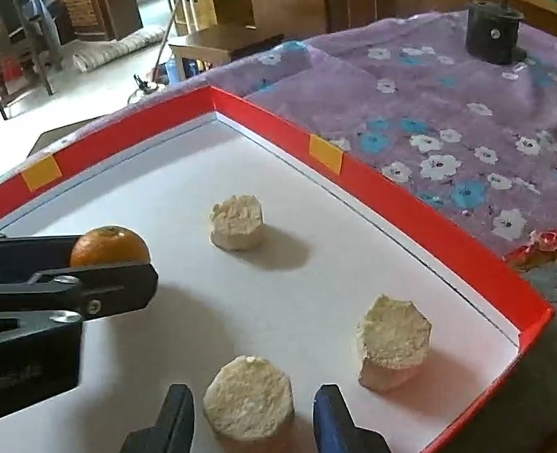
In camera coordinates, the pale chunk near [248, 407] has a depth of 104 mm.
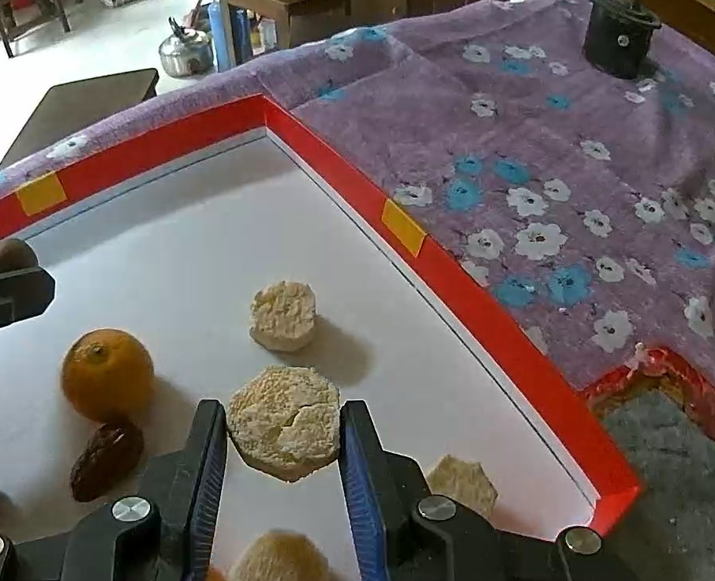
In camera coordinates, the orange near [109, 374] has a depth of 139 mm.
